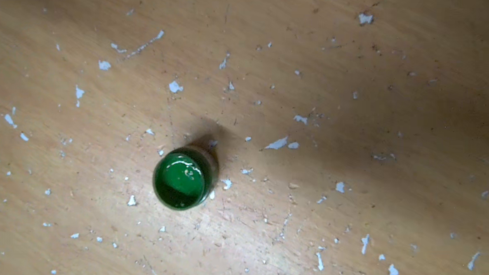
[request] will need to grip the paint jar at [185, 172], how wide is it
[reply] About 3 cm.
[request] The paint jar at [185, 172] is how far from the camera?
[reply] About 15 cm.
